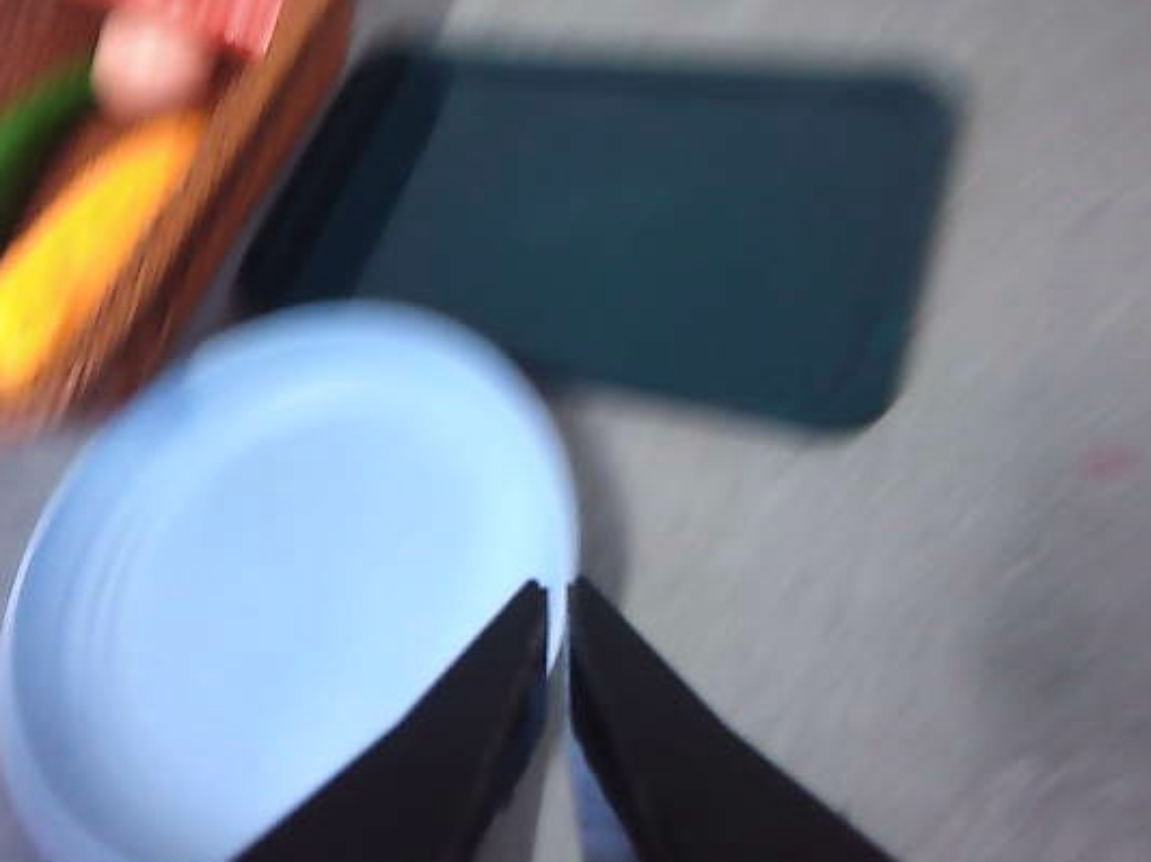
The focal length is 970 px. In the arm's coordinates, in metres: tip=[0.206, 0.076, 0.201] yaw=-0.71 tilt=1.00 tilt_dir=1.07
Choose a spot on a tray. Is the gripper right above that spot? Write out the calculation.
Tray: at (700, 234)
Going straight down, the gripper lands at: (749, 841)
Gap right in the picture ≈ 0.004 m
Gap up in the picture ≈ 0.208 m
Picture right, in the arm's axes = (cos(yaw), sin(yaw)) = (cos(-0.71), sin(-0.71)) = (0.758, -0.652)
Picture up, in the arm's axes = (-sin(yaw), cos(yaw)) = (0.652, 0.758)
Move = gap right · picture right + gap up · picture up = 0.004 · (0.758, -0.652) + 0.208 · (0.652, 0.758) = (0.139, 0.155) m
New position = tip + move = (0.206, 0.076) + (0.139, 0.155) = (0.345, 0.231) m
Distance to move = √(0.139² + 0.155²) = 0.208 m
Lined up (within 0.02 m)? 0.208 ≥ 0.02, so no
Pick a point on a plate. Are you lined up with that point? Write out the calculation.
Plate: at (292, 532)
Going straight down, the gripper lands at: (749, 841)
Gap right in the picture ≈ -0.152 m
Gap up in the picture ≈ 0.104 m
Picture right, in the arm's axes = (cos(yaw), sin(yaw)) = (cos(-0.71), sin(-0.71)) = (0.758, -0.652)
Picture up, in the arm's axes = (-sin(yaw), cos(yaw)) = (0.652, 0.758)
Move = gap right · picture right + gap up · picture up = -0.152 · (0.758, -0.652) + 0.104 · (0.652, 0.758) = (-0.047, 0.178) m
New position = tip + move = (0.206, 0.076) + (-0.047, 0.178) = (0.159, 0.254) m
Distance to move = √((-0.047)² + 0.178²) = 0.184 m
Lined up (within 0.02 m)? 0.184 ≥ 0.02, so no
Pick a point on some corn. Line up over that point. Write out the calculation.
Corn: at (52, 277)
Going straight down, the gripper lands at: (749, 841)
Gap right in the picture ≈ -0.236 m
Gap up in the picture ≈ 0.194 m
Picture right, in the arm's axes = (cos(yaw), sin(yaw)) = (cos(-0.71), sin(-0.71)) = (0.758, -0.652)
Picture up, in the arm's axes = (-sin(yaw), cos(yaw)) = (0.652, 0.758)
Move = gap right · picture right + gap up · picture up = -0.236 · (0.758, -0.652) + 0.194 · (0.652, 0.758) = (-0.052, 0.301) m
New position = tip + move = (0.206, 0.076) + (-0.052, 0.301) = (0.154, 0.377) m
Distance to move = √((-0.052)² + 0.301²) = 0.305 m
Lined up already (within 0.02 m)? 0.305 ≥ 0.02, so no
